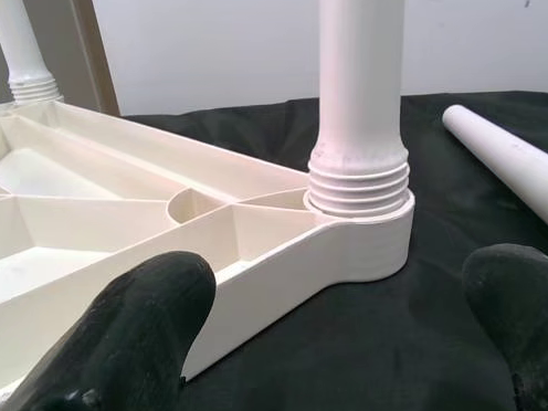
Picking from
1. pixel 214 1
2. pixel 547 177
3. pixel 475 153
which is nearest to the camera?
pixel 547 177

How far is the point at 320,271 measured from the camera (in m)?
0.195

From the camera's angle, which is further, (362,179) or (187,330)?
(362,179)

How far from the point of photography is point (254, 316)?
0.568ft

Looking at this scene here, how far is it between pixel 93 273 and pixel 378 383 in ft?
0.372

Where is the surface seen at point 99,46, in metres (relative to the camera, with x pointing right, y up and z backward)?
(-0.201, 0.184, -0.538)

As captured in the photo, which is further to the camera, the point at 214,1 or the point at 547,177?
the point at 214,1

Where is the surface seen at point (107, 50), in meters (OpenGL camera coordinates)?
(-0.193, 0.181, -0.538)

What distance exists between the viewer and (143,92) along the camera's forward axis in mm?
548

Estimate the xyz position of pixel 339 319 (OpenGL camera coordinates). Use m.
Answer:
(0.028, -0.049, -0.186)

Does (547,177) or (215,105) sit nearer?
(547,177)

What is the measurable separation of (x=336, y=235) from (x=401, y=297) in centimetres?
4.2

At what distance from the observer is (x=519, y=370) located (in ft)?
0.248

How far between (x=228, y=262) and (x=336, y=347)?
0.248ft

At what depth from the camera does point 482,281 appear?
90 mm

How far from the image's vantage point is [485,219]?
261mm

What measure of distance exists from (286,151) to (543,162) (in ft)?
0.770

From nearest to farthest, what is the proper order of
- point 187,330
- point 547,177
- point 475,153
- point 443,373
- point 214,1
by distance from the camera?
point 187,330, point 443,373, point 547,177, point 475,153, point 214,1

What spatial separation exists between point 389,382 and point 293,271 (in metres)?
0.057

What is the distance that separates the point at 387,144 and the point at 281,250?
6.4 cm

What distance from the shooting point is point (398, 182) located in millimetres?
191

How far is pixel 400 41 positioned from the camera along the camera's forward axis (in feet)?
0.575

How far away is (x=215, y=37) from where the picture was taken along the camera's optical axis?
51.3 cm
